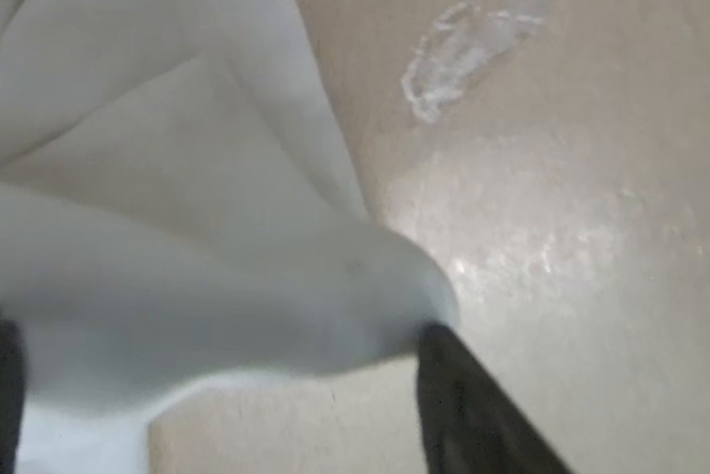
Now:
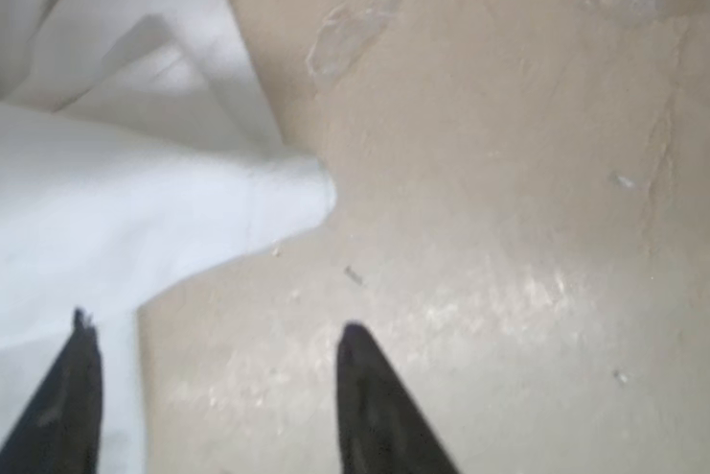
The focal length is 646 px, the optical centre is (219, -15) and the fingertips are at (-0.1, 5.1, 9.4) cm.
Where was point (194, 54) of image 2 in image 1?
[236, 70]
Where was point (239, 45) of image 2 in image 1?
[305, 56]
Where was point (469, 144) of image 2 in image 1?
[634, 212]
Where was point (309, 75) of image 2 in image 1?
[406, 101]
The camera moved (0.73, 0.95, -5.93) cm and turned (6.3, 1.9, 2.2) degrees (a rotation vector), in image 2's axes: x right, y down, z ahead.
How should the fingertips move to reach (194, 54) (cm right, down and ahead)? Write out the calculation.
Match in image 1: (236, 70)
Lens distortion: small
Without the rotation = (236, 70) rotated by (-6.3, -1.9, -2.2) degrees = (219, 143)
Shift in y = 143 - 54 = 89 px
Pixels from centre = 143 - (-15) = 158 px
Depth = (focal length * move down - pixels from centre * move ahead) / shift = (646 * 0.95 - 158 * (-5.93)) / 89 = (613.7 - (-936.94)) / 89 = 1550.64 / 89 = 17.4 cm
Right of the camera: about -0.7 cm
Down from the camera: about 1.7 cm
From the fingertips = (right, down, depth) - fingertips = (-0.7, 1.7, 17.4) - (-0.1, 5.1, 9.4) = (-0.6, -3.4, 8.0) cm
If I closed now, would that point be between the fingertips? no
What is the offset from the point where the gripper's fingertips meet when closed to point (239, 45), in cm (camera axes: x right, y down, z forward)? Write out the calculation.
Match in image 1: (305, 56)
Lens distortion: small
Without the rotation = (305, 56) rotated by (-6.3, -1.9, -2.2) degrees = (289, 126)
Shift in y = 126 - 45 = 81 px
Pixels from centre = 126 - (-15) = 141 px
Depth = (focal length * move down - pixels from centre * move ahead) / shift = (646 * 0.95 - 141 * (-5.93)) / 81 = (613.7 - (-836.13)) / 81 = 1449.83 / 81 = 17.9 cm
Right of the camera = (x - centre x) * depth / focal length = (239 - 219) * 17.9 / 646 = 0.6 cm
Down from the camera = (y - centre y) * depth / focal length = (45 - (-15)) * 17.9 / 646 = 1.7 cm
From the fingertips = (right, down, depth) - fingertips = (0.6, 1.7, 17.9) - (-0.1, 5.1, 9.4) = (0.7, -3.4, 8.5) cm
If I closed now, would that point be between the fingertips? no
